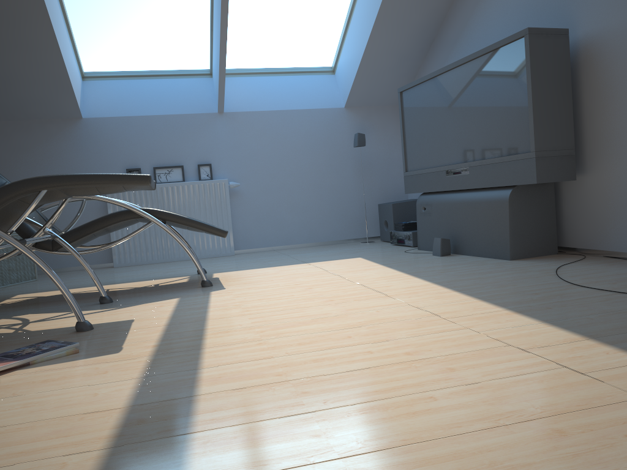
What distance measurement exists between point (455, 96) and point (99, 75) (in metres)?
3.68

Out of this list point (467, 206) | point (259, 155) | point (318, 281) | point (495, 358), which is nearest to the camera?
point (495, 358)

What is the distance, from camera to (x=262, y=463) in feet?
3.46

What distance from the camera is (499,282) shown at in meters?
2.82

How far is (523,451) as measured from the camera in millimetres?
1017

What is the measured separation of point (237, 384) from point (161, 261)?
417 centimetres

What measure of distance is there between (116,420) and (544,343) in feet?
4.15

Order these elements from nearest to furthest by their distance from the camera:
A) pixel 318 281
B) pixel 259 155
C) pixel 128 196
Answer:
pixel 318 281
pixel 128 196
pixel 259 155

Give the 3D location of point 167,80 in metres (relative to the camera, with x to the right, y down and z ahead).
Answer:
(-1.56, -1.65, 5.78)

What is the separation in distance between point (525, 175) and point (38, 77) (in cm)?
412

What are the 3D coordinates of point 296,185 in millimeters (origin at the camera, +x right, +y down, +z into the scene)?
(-190, -544, 5921)

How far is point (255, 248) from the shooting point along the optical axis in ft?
19.2

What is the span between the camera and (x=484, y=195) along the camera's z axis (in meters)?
3.84

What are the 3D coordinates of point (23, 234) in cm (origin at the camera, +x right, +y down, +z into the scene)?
(-177, -1, 331)

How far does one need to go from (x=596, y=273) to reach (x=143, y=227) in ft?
8.77

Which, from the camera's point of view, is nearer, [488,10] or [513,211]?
[513,211]

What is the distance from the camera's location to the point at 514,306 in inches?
88.2

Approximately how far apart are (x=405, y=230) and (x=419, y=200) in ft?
1.75

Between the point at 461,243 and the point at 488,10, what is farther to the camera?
the point at 488,10

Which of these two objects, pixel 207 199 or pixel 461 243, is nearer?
pixel 461 243

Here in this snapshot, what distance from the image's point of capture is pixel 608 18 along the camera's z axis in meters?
3.21

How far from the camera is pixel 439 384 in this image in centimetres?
141

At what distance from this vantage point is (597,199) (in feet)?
11.3
